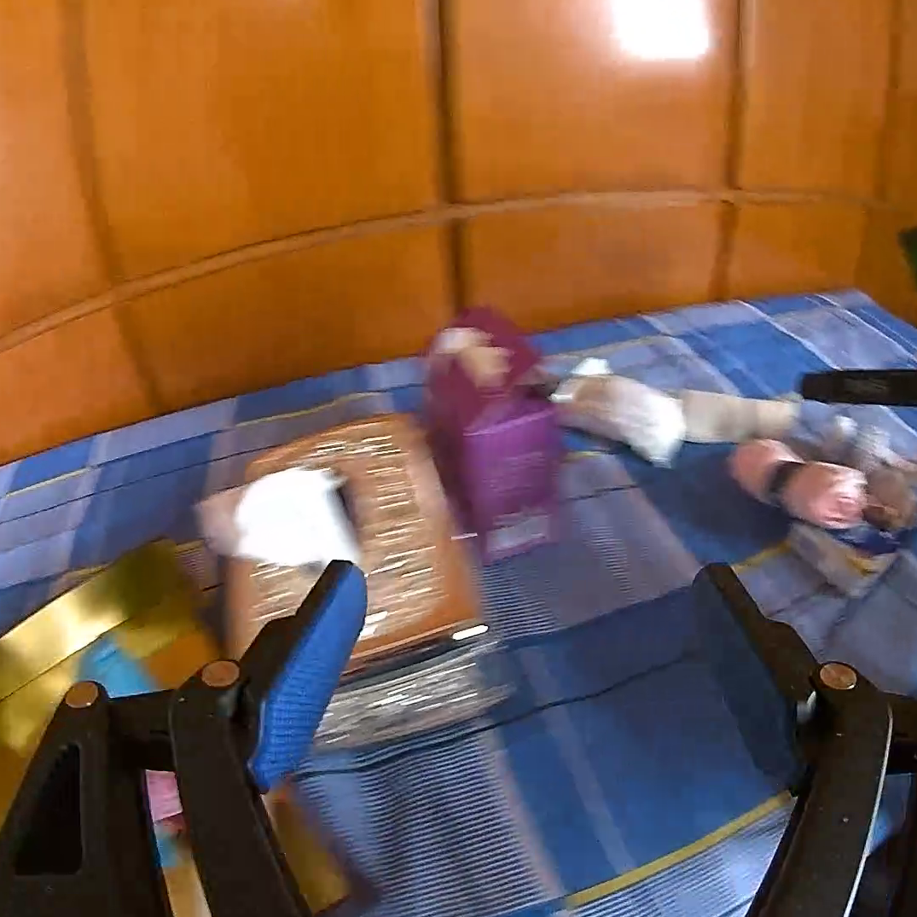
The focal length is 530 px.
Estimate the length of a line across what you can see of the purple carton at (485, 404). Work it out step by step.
True size ~ 16.4 cm
Opposite edges: (460, 315), (527, 548)
Size in pixels = sqrt((527 - 460)**2 + (548 - 315)**2) = 242 px
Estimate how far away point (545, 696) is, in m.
0.27
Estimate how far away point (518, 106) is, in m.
0.48
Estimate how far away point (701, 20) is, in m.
0.47
